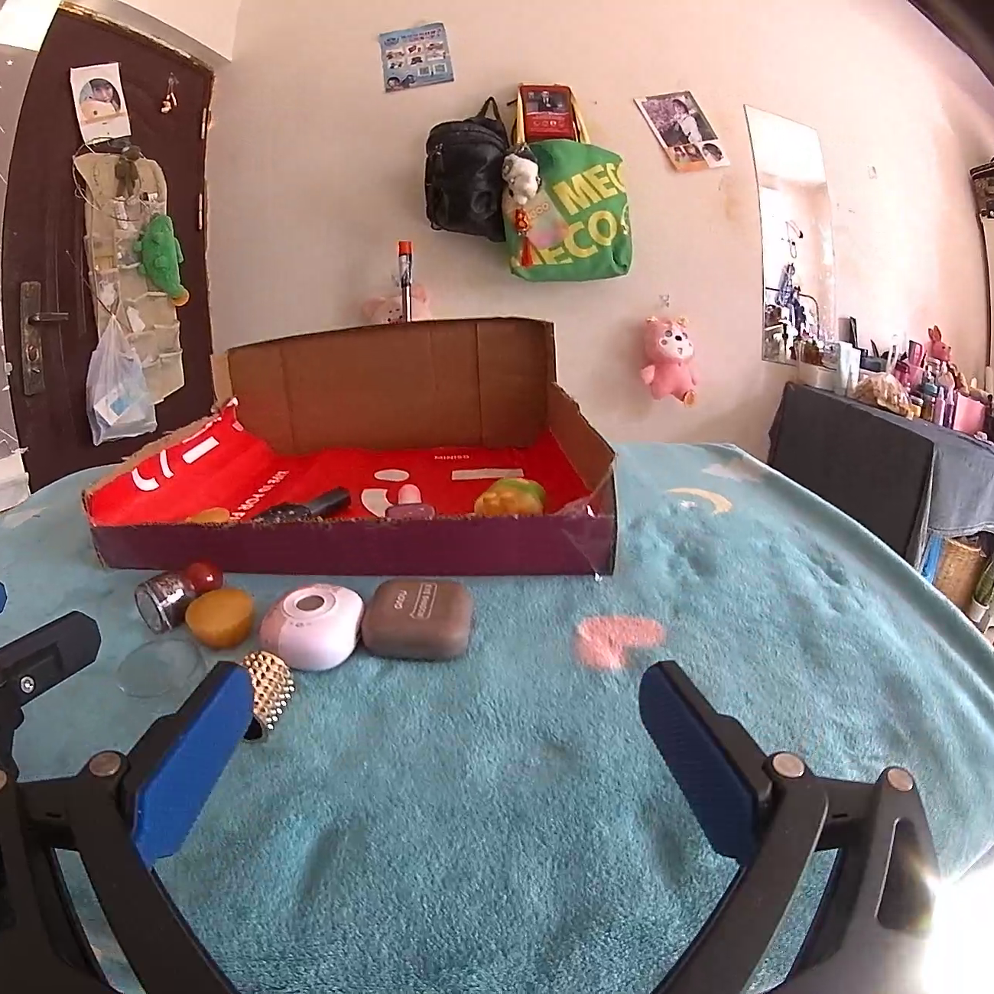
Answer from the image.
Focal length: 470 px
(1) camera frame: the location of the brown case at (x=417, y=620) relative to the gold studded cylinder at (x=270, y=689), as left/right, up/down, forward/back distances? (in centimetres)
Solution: Right by 5.4 centimetres, up by 2.1 centimetres, forward by 4.1 centimetres
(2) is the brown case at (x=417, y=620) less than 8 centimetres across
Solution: Yes
